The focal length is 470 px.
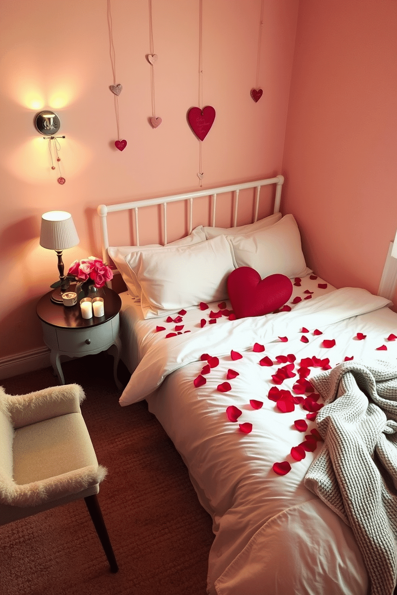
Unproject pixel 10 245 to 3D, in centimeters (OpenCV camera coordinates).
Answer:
(-98, -27, 247)

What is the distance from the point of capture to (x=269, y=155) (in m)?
3.05

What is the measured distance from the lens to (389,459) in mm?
1575

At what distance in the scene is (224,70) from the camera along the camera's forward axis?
8.73 ft

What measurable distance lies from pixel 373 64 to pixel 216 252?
4.04 feet

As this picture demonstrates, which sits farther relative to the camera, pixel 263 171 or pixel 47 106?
pixel 263 171

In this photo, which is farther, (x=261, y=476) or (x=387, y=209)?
(x=387, y=209)

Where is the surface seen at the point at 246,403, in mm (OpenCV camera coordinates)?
(193, 427, 1910)

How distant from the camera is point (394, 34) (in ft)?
7.29

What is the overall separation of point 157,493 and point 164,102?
1.99m

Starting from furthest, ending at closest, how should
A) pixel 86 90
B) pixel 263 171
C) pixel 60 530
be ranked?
1. pixel 263 171
2. pixel 86 90
3. pixel 60 530

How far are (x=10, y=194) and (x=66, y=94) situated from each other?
569mm

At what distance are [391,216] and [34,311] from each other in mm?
2016

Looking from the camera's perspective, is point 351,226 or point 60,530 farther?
point 351,226

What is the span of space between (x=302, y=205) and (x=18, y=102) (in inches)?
69.1

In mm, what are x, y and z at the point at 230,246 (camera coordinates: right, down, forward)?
(190, -300, 2787)

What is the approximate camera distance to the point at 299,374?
206 centimetres

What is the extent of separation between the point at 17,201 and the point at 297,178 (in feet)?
5.56

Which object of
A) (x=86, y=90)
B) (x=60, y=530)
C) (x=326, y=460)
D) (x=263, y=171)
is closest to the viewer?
(x=326, y=460)

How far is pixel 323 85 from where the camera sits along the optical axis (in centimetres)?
267

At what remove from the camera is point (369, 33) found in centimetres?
234

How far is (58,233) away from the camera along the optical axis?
2326 mm

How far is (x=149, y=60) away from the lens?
7.97 feet
